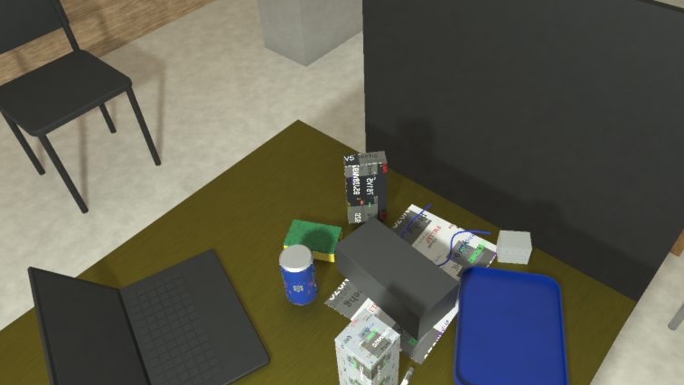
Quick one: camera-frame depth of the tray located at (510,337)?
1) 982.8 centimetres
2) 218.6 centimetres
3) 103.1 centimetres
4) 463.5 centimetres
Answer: 3)
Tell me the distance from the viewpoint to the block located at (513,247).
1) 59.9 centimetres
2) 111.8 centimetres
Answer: 2)
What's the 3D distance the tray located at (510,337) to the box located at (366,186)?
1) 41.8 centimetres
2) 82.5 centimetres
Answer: 1)
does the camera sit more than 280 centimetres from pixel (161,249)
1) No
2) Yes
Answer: 1)
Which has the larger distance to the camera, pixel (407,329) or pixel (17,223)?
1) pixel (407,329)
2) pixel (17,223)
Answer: 2)
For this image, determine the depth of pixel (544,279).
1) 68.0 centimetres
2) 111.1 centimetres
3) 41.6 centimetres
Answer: 2)
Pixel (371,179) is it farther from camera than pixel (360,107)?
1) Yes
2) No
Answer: 2)
